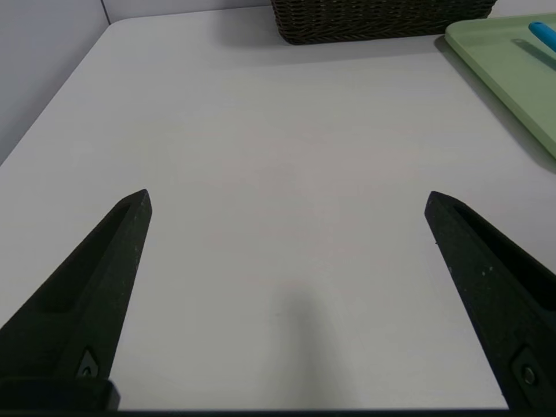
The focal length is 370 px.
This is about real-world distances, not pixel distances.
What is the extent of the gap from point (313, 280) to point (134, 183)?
158 mm

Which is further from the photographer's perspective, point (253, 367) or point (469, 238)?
point (253, 367)

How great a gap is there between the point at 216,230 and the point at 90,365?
17.0 cm

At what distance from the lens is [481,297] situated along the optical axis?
9.5 cm

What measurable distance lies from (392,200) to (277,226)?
79 mm

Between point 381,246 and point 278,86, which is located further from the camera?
point 278,86

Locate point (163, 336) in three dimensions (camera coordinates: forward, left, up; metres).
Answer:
(0.191, 0.060, -0.067)

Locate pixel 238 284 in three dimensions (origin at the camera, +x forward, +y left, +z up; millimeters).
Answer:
(212, 23, -43)

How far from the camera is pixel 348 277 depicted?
21.2 cm

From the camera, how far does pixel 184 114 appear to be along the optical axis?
1.137 ft

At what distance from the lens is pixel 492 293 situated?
9.0cm

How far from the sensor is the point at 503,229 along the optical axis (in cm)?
23.0

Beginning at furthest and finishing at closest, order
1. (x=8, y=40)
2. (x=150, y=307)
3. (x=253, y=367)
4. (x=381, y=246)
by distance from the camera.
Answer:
(x=8, y=40), (x=381, y=246), (x=150, y=307), (x=253, y=367)

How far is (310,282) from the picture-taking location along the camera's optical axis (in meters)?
0.210

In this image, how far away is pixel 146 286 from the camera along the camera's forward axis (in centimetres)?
21.4

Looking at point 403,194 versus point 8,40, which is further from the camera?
point 8,40

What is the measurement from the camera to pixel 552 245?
0.720 ft

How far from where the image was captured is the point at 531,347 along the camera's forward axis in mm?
77

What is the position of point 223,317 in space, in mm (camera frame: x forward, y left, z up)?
(198, 29, -58)

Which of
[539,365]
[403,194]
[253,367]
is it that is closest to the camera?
[539,365]

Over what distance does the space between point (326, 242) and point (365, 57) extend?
0.264 metres

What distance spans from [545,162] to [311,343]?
216mm

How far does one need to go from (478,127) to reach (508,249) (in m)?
0.248
